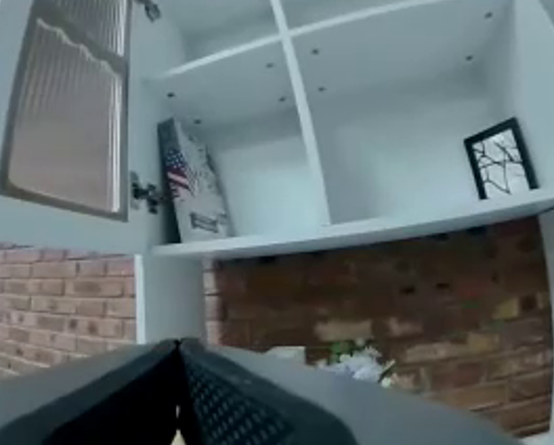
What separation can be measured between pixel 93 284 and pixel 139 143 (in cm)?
54.6

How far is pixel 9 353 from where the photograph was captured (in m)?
0.832

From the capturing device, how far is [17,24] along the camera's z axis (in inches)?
9.59

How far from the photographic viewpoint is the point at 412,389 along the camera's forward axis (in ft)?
2.080

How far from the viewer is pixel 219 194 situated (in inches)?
26.05

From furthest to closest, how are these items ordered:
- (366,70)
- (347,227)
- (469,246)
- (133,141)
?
1. (469,246)
2. (366,70)
3. (133,141)
4. (347,227)

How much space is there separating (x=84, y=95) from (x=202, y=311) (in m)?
0.483

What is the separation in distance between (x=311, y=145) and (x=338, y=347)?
43.6 centimetres

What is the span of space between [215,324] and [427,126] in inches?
24.77

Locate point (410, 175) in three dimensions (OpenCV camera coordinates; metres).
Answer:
(0.267, -0.088, 0.636)

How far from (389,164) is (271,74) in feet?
0.965

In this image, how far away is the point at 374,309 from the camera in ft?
2.198

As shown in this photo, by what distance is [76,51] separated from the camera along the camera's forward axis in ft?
1.124

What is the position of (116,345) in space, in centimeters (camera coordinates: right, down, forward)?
(-41.5, 34.8, 76.6)

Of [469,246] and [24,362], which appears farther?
[24,362]

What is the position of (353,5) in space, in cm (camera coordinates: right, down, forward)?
(21.9, -52.8, 70.3)

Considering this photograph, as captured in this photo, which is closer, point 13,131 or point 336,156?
point 13,131

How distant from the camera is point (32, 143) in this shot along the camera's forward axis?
27.0 centimetres

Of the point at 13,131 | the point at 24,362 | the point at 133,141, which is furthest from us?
the point at 24,362

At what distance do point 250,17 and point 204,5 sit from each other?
13.3 cm

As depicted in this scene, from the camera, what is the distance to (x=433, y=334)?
643mm

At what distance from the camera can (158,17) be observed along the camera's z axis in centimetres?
59.5
